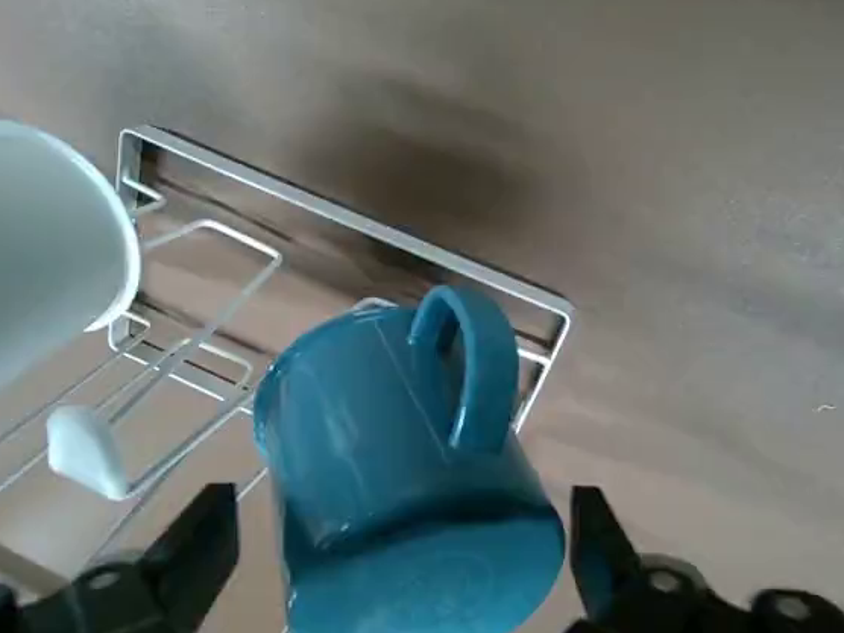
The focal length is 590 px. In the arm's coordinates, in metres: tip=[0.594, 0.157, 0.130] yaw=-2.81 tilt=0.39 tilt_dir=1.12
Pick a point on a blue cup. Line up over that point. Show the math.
Blue cup: at (406, 488)
Going straight down, the gripper lands at: (407, 496)
Gap right in the image ~ 0.010 m
Gap up in the image ~ 0.025 m
Image right, in the arm's axes = (cos(yaw), sin(yaw)) = (cos(-2.81), sin(-2.81)) = (-0.946, -0.326)
Image up, in the arm's axes = (-sin(yaw), cos(yaw)) = (0.326, -0.946)
Move = gap right * image right + gap up * image up = 0.010 * (-0.946, -0.326) + 0.025 * (0.326, -0.946) = (-0.001, -0.027) m
New position = tip + move = (0.594, 0.157) + (-0.001, -0.027) = (0.593, 0.130) m
Length of the move = sqrt((-0.001)**2 + (-0.027)**2) = 0.027 m
Lined up to begin with (within 0.02 m)? 0.027 >= 0.02, so no
